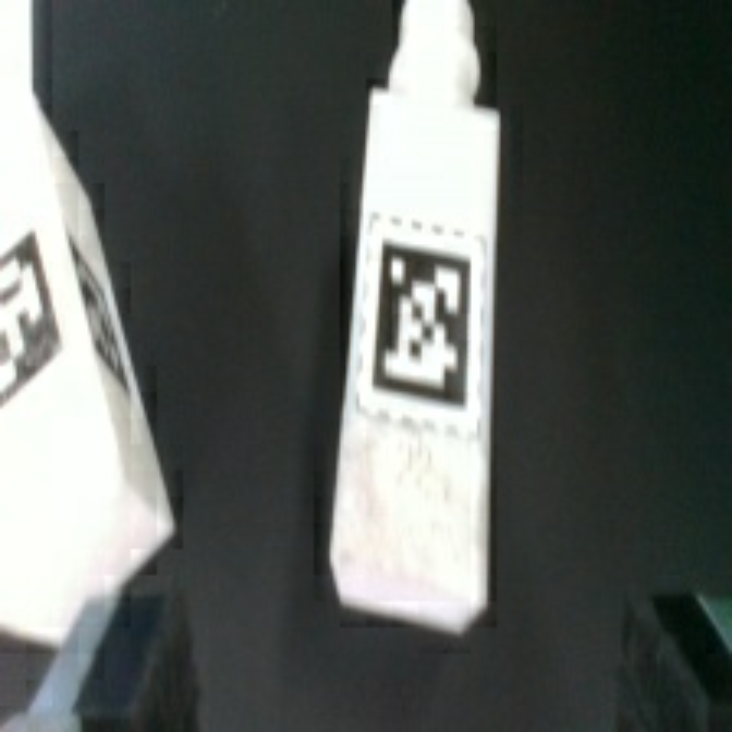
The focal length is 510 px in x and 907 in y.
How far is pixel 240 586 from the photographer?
0.128m

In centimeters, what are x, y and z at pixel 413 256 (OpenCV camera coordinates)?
(0.9, -1.3, 11.4)

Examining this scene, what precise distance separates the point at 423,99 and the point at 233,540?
77 millimetres

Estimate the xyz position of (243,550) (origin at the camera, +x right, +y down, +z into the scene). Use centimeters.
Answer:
(-3.2, 2.7, 13.0)

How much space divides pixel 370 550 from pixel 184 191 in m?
0.090

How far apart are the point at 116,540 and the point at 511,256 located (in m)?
0.109

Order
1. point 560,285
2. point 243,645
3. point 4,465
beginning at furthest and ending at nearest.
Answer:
point 560,285, point 243,645, point 4,465

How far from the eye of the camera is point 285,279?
146 mm

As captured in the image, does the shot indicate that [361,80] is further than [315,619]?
Yes

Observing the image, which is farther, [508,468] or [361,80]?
[361,80]

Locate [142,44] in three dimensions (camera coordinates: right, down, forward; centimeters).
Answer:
(-7.2, -5.6, 16.3)

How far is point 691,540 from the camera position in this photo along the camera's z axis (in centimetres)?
13.1

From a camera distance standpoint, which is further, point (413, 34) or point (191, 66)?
point (191, 66)

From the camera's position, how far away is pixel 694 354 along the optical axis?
0.142m

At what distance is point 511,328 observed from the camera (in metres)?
0.143

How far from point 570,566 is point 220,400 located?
0.093 meters

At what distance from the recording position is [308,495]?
13.3cm

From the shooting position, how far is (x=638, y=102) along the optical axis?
0.160m

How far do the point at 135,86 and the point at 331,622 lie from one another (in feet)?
0.360

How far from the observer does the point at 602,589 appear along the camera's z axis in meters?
0.128

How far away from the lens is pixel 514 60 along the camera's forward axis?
0.534 ft

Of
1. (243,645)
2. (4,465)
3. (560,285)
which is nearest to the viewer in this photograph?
(4,465)

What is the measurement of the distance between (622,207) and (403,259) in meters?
0.077
